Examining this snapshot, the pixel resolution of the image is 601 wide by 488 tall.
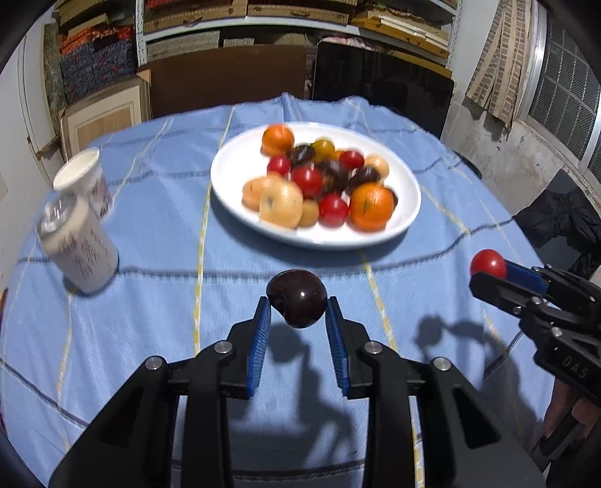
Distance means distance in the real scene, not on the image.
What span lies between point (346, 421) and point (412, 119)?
1.591 meters

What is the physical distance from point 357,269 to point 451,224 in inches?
6.35

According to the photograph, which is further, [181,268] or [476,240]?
[476,240]

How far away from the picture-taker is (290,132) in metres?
0.300

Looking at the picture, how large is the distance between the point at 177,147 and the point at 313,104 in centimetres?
34.7

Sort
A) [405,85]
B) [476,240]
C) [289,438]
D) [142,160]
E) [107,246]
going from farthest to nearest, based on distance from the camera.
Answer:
[405,85], [142,160], [476,240], [107,246], [289,438]

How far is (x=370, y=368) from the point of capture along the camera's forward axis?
69mm

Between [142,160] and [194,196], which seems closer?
[194,196]

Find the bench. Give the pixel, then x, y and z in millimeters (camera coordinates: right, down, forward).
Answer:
(158,233), at (-150, -15, 218)

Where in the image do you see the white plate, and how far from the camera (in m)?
[233, 176], 0.264 m

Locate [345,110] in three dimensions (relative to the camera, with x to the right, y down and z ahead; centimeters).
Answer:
(11.7, -33.5, 48.4)

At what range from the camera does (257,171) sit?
0.951 ft

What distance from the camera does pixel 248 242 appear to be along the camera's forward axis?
0.220 meters

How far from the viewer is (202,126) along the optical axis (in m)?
0.397

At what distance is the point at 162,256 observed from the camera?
0.201m

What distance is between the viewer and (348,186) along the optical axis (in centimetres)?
23.3

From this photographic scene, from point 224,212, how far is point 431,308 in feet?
0.783

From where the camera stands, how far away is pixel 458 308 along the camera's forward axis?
0.190 m

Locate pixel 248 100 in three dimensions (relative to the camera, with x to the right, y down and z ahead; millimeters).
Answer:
(-258, -785, 1031)
